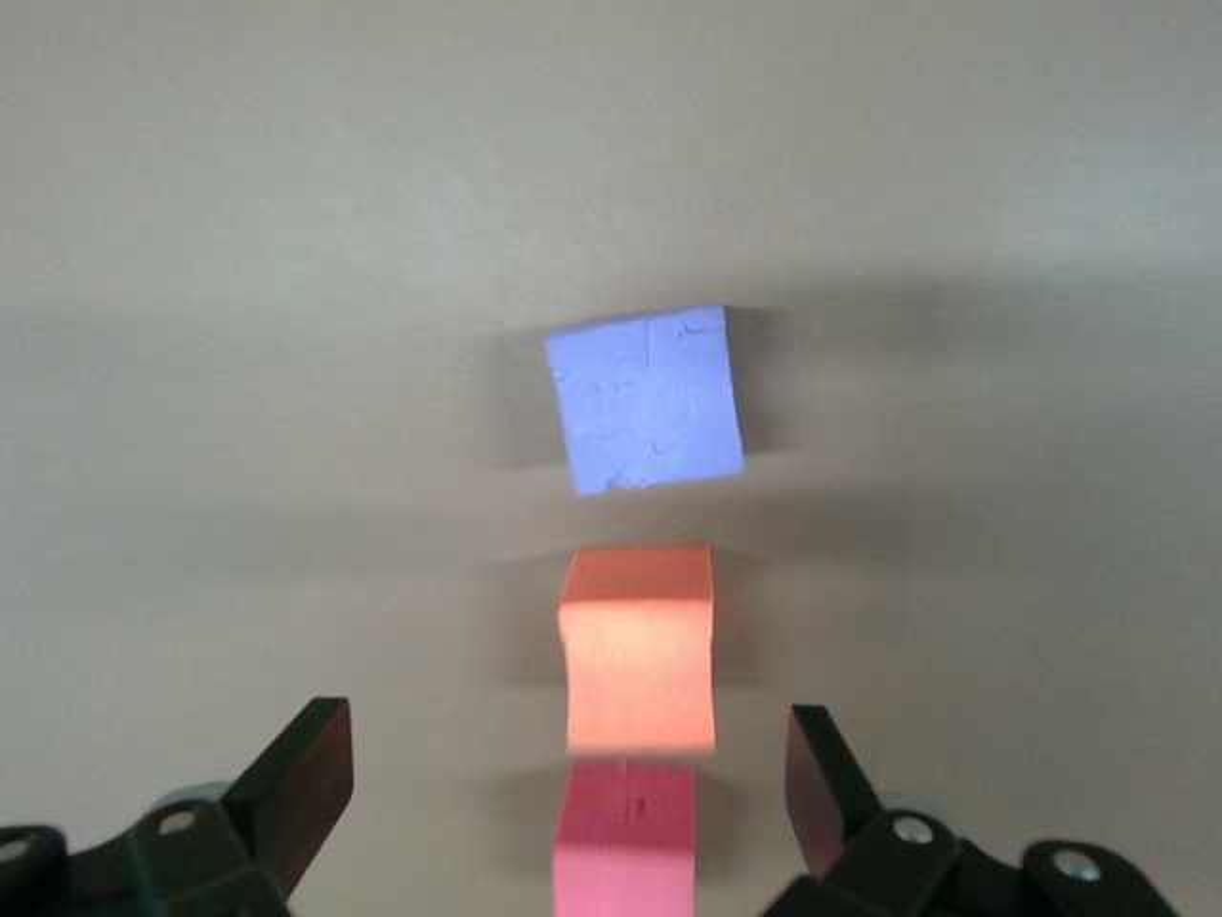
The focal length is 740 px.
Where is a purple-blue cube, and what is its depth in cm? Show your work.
Position in the image: (648, 400)
Edges: (559, 413), (733, 389)
Span in the image = √((733 − 559)² + (413 − 389)²) = 176 px
Actual span ≈ 6.1 cm
Depth = focal length × actual span / span in the image = 740 × 6.1 / 176 = 25.6 cm
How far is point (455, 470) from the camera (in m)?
0.334
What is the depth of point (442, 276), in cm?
31.3
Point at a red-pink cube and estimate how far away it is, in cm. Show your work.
Position in the image: (627, 841)
Edges: (556, 838), (694, 838)
Span in the image = 694 − 556 = 138 px
Actual span ≈ 5.9 cm
Depth = focal length × actual span / span in the image = 740 × 5.9 / 138 = 31.6 cm
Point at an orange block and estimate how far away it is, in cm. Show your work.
Position in the image: (638, 646)
Edges: (636, 547), (636, 753)
Span in the image = 753 − 547 = 206 px
Actual span ≈ 8.6 cm
Depth = focal length × actual span / span in the image = 740 × 8.6 / 206 = 30.9 cm
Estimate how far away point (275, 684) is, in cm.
36.9
